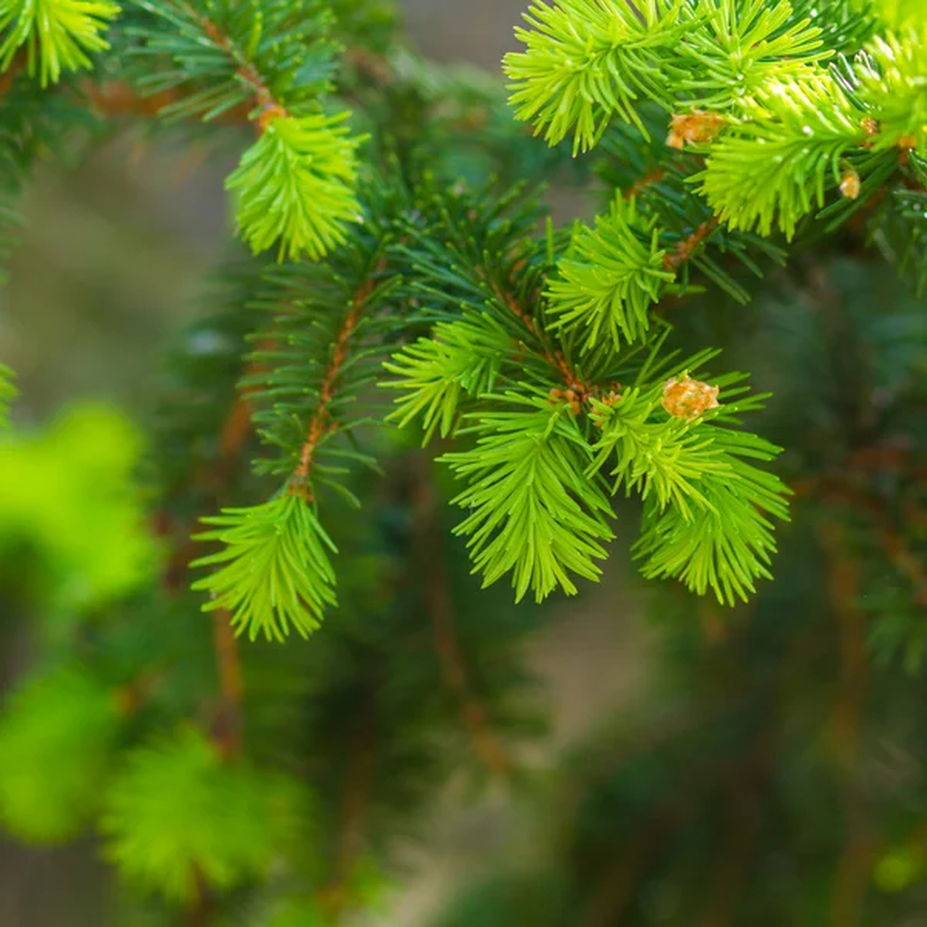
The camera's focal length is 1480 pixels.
**Question:** Give the range difference of pixel (336, 326) relative to the bright green new growth @ (694, 493). No need to be exact.
**Answer:** 57 mm

**Question:** how far away is the small pine cone bud @ (694, 129) from pixel (578, 465)
No need to be exact.
**Answer:** 72 mm

**Question:** Say the depth of the pine sprig @ (530, 498). No need to be exact.
**Answer:** 299 mm

**Question:** What's farther from the viewpoint: the small pine cone bud @ (694, 129) or pixel (708, 308)?
**Answer:** Pixel (708, 308)

**Question:** How far would I have to move to get from the bright green new growth @ (694, 493) to the pine sprig @ (530, 498) in a straight line? No need to be exact.
**Answer:** 33 mm

**Question:** How much distance separates the camera from pixel (74, 48)? No need to be exact.
**Answer:** 327 mm

